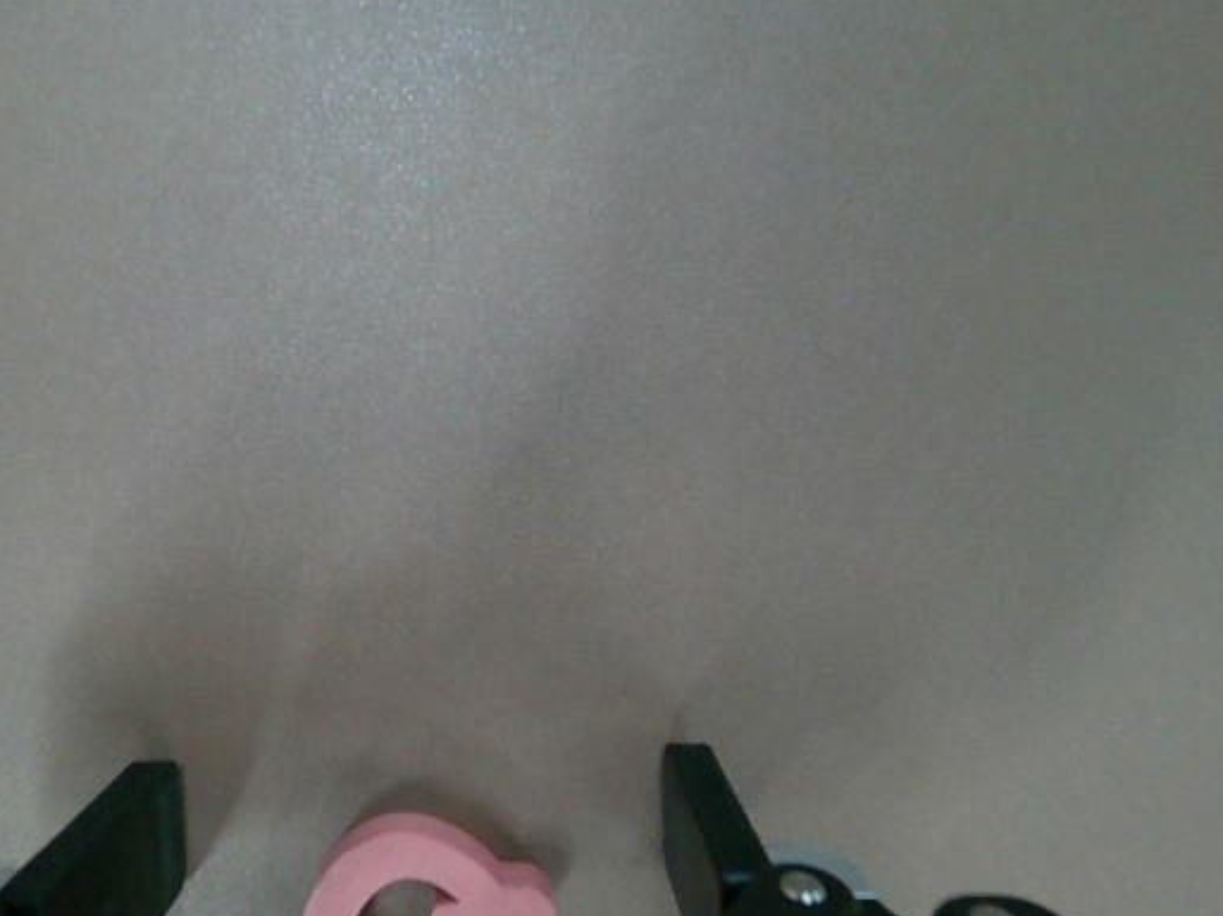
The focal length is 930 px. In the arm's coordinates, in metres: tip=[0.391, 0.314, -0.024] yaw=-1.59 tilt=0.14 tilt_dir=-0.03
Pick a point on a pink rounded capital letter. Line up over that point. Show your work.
Pink rounded capital letter: pixel (492, 907)
Going straight down, the gripper lands at: (419, 771)
Gap right in the image: about 0.012 m
Gap up in the image: about -0.013 m
Image right, in the arm's axes = (cos(yaw), sin(yaw)) = (cos(-1.59), sin(-1.59)) = (-0.019, -1.000)
Image up, in the arm's axes = (-sin(yaw), cos(yaw)) = (1.000, -0.019)
Move = gap right * image right + gap up * image up = 0.012 * (-0.019, -1.000) + (-0.013) * (1.000, -0.019) = (-0.013, -0.012) m
New position = tip + move = (0.391, 0.314) + (-0.013, -0.012) = (0.378, 0.302) m
Distance to move = sqrt((-0.013)^2 + (-0.012)^2) = 0.018 m
Lined up before the move (within 0.02 m)? 0.018 < 0.02, so yes
